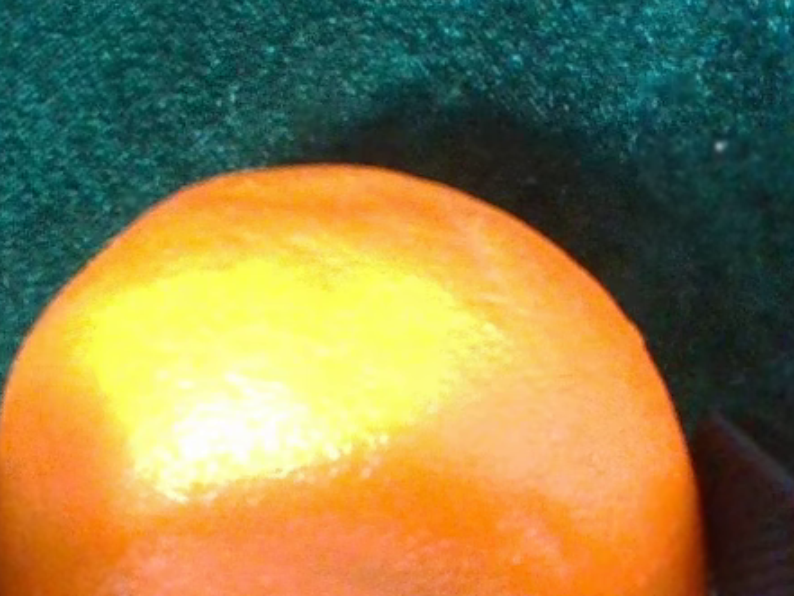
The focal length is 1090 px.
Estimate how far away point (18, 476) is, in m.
0.10
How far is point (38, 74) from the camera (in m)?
0.15
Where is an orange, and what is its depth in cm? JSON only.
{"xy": [332, 409], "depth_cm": 9.3}
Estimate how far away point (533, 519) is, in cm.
9.3
